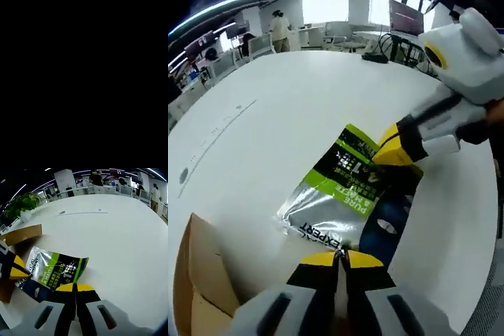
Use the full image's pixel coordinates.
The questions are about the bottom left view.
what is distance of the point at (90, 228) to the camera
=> Roughly 233 millimetres from the viewpoint.
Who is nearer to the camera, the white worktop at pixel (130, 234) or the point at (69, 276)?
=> The closer one is the point at (69, 276).
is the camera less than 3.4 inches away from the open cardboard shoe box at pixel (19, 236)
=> No
